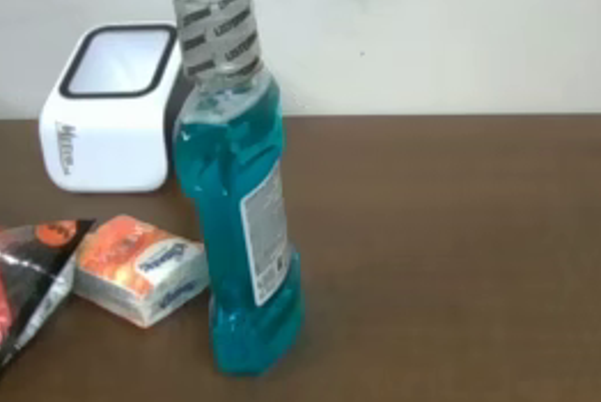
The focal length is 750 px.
Question: What's the minimum gripper opening that fits around the small box at 141,265?
Answer: About 6.8 cm.

Question: What's the distance from my viewpoint to the blue bottle?
Answer: About 29.7 cm.

